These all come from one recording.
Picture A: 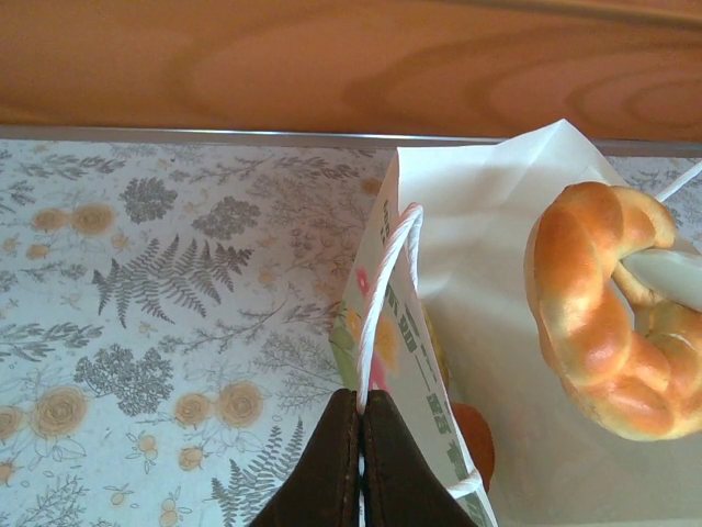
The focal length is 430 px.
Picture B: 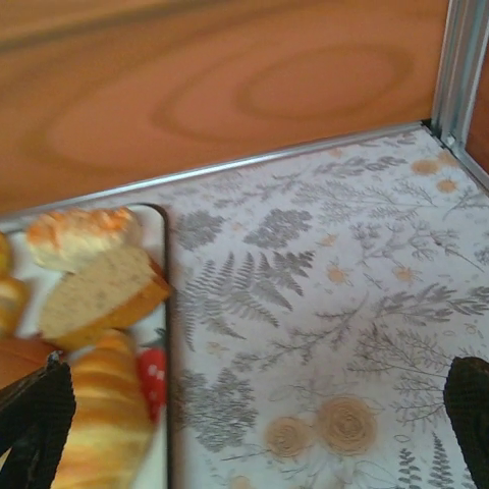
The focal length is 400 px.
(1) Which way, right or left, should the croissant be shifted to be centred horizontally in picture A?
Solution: Left.
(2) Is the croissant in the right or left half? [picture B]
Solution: Left.
